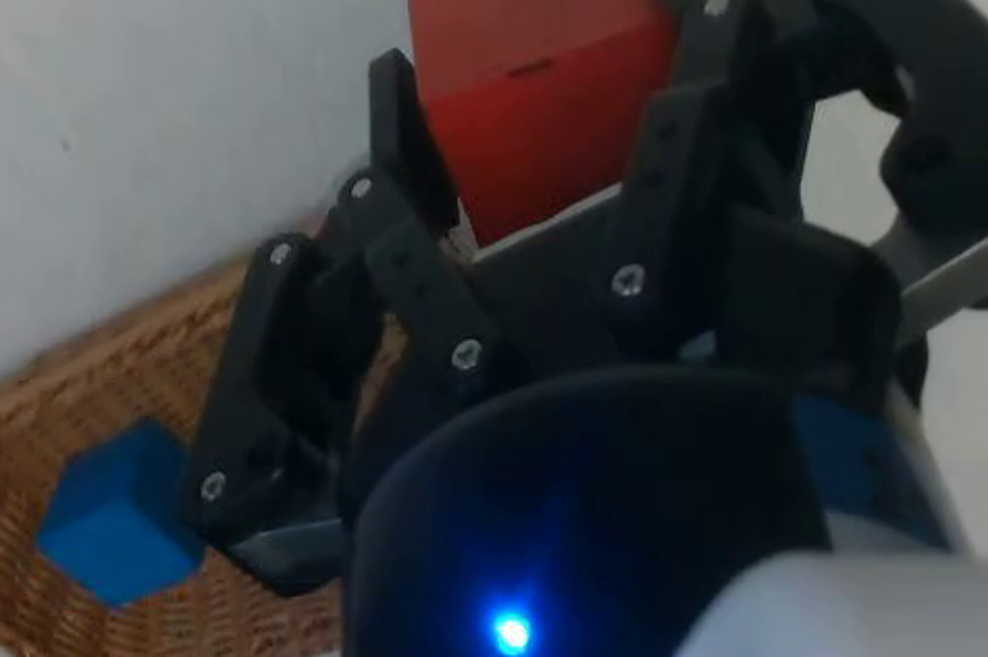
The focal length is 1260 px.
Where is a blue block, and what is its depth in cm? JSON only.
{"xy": [115, 533], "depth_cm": 51.2}
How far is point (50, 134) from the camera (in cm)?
48.9
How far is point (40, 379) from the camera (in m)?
0.483
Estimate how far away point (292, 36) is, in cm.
45.8
